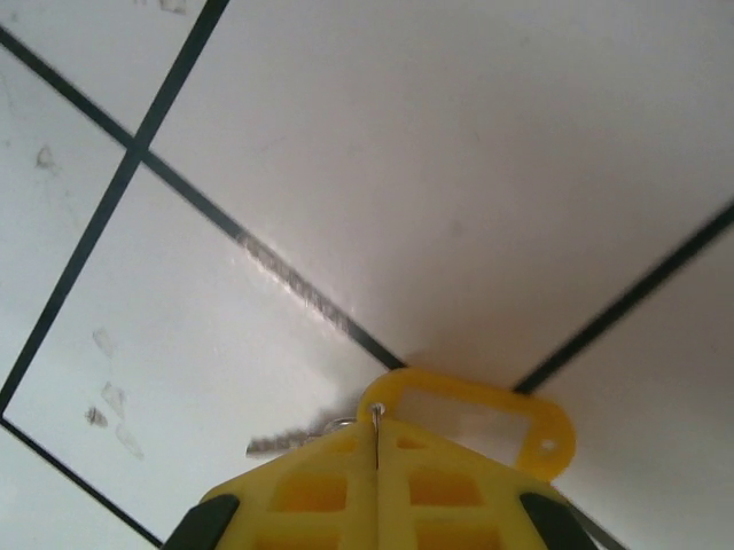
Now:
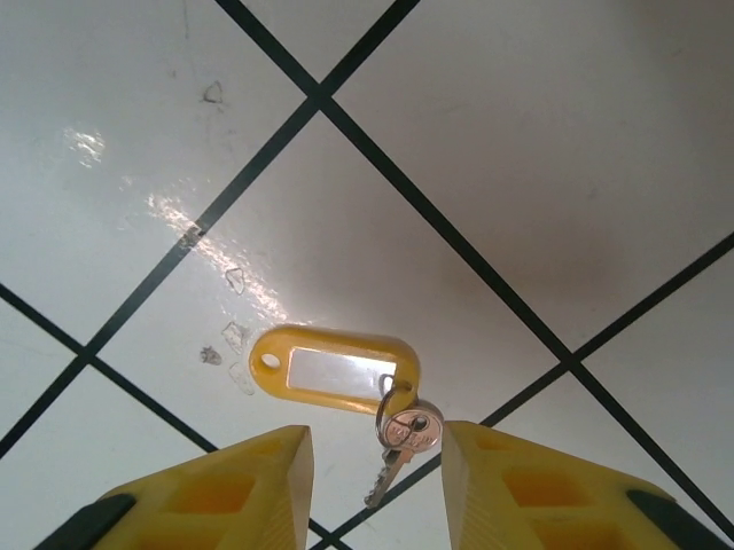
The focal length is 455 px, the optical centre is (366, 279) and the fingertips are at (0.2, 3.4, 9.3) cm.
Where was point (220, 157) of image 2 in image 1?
[64, 219]
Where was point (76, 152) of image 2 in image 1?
out of view
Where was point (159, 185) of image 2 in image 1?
[20, 255]
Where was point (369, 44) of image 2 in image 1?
[173, 85]
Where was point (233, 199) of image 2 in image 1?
[83, 261]
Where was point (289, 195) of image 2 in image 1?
[132, 252]
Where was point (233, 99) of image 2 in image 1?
[63, 161]
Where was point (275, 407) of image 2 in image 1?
[168, 470]
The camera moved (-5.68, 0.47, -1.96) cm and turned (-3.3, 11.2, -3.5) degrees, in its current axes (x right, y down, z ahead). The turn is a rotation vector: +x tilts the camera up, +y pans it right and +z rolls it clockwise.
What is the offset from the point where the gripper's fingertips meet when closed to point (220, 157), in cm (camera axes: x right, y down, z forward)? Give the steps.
Match in image 1: (64, 219)
Lens distortion: small
Without the rotation = (64, 219) rotated by (3.3, -11.2, 3.5) degrees = (-84, 154)
Shift in x = -84 - 220 = -304 px
Pixels from centre = -84 - 366 = -450 px
Depth = (focal length * move right - pixels from centre * move ahead) / shift = (455 * (-5.68) - (-450) * (-1.96)) / (-304) = (-2584.4 - 882) / (-304) = -3466.4 / (-304) = 11.4 cm
Right of the camera = (x - centre x) * depth / focal length = (220 - 366) * 11.4 / 455 = -3.7 cm
Down from the camera = (y - centre y) * depth / focal length = (157 - 279) * 11.4 / 455 = -3.1 cm
Offset = (right, down, depth) - fingertips = (-3.7, -3.1, 11.4) - (0.2, 3.4, 9.3) = (-3.9, -6.5, 2.1) cm
Would closing now pinch that exact spot? no
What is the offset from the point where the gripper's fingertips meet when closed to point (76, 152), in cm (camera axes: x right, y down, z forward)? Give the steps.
Match in image 1: out of view, so can't triangulate
Depth by eye ~ 11.3 cm
Right of the camera = (x - centre x) * depth / focal length = (76 - 366) * 11.3 / 455 = -7.2 cm
Down from the camera = (y - centre y) * depth / focal length = (152 - 279) * 11.3 / 455 = -3.2 cm
Offset = (right, down, depth) - fingertips = (-7.2, -3.2, 11.3) - (0.2, 3.4, 9.3) = (-7.4, -6.6, 2.0) cm
Would closing now pinch that exact spot? no
